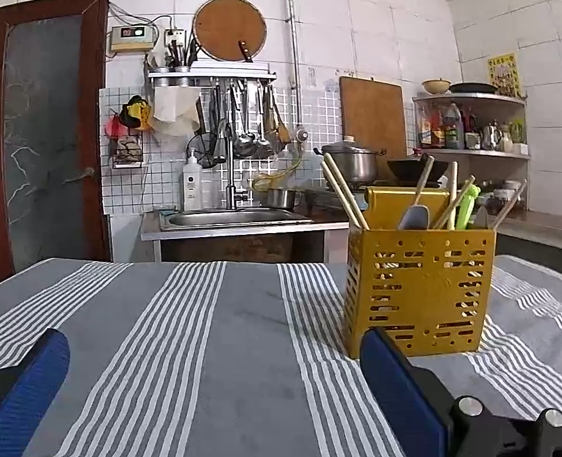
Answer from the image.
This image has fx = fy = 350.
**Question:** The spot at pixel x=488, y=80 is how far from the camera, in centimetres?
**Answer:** Approx. 188.7 centimetres.

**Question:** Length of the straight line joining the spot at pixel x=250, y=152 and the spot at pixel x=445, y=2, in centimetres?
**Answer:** Approx. 197.1 centimetres.

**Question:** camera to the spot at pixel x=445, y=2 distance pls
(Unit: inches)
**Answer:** Approx. 79.1 inches.

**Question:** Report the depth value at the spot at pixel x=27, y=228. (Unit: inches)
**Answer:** Approx. 52.9 inches.

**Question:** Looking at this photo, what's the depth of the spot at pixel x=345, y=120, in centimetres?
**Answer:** Approx. 177.4 centimetres.

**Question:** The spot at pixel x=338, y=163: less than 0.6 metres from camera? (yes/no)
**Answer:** No.

